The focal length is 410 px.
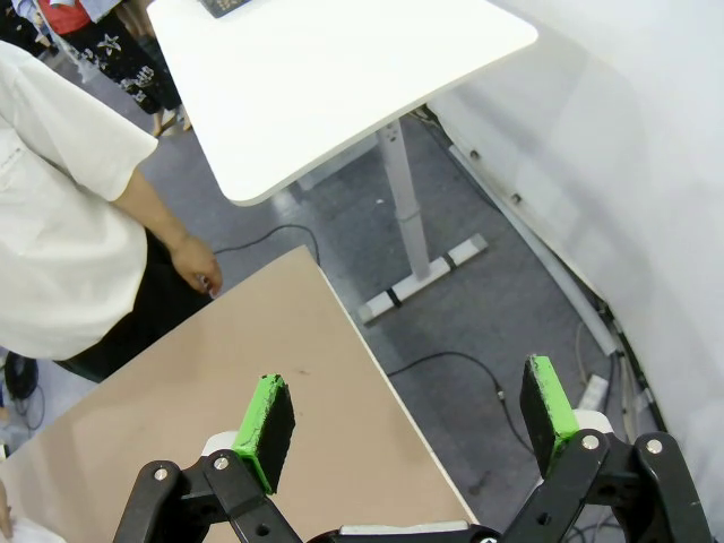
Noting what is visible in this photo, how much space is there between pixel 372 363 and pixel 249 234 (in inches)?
52.29

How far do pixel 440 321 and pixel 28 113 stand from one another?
45.62 inches

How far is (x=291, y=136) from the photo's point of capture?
0.514 m

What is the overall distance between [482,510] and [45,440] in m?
1.056

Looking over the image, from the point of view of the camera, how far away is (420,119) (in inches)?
64.49

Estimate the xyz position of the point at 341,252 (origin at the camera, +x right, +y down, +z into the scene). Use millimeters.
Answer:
(-97, -97, 1483)

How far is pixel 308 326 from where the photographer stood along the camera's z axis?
40.4 cm

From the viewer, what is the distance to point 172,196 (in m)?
1.785

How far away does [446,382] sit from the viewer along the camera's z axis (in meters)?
1.178

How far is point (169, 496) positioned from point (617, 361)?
1297 mm

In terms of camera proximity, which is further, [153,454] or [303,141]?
[303,141]

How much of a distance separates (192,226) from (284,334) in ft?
4.806

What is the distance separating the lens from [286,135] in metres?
0.517

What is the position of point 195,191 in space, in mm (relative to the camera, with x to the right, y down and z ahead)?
(-802, -408, 1766)

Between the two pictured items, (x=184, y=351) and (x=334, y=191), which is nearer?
(x=184, y=351)

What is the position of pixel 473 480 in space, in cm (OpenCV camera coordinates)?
(29.8, 56.7, 104.3)

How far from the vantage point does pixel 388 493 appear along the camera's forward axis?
321mm

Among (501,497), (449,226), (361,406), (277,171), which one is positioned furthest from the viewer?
(449,226)

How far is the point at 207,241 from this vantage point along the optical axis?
5.306 ft

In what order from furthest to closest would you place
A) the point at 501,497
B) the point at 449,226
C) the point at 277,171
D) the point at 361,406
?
1. the point at 449,226
2. the point at 501,497
3. the point at 277,171
4. the point at 361,406

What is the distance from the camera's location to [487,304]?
1253 millimetres

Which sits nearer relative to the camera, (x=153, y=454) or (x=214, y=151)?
(x=153, y=454)

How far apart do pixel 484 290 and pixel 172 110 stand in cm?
193.5
